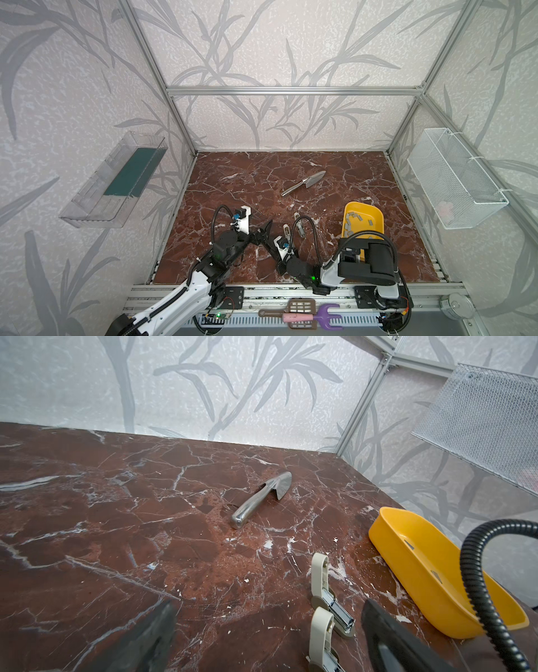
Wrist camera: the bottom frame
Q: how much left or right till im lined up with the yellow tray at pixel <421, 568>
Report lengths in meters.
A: right by 0.262 meters
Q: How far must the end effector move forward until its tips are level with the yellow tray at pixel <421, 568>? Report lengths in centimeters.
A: approximately 17.3 centimeters
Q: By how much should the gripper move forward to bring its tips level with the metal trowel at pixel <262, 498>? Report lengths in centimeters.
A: approximately 28.0 centimeters
